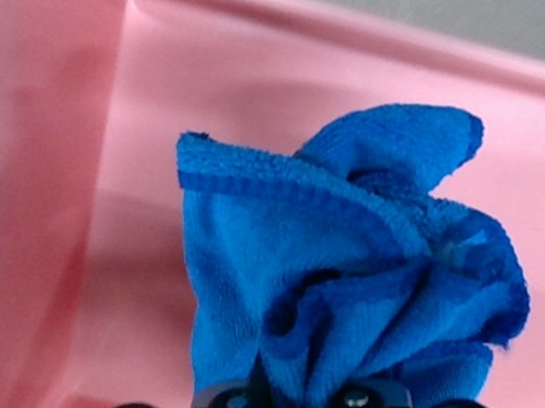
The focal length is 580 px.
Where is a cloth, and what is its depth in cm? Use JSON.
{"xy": [330, 269], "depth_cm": 15.1}
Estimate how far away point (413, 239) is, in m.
0.154
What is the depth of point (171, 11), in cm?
26.2
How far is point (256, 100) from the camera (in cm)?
27.3
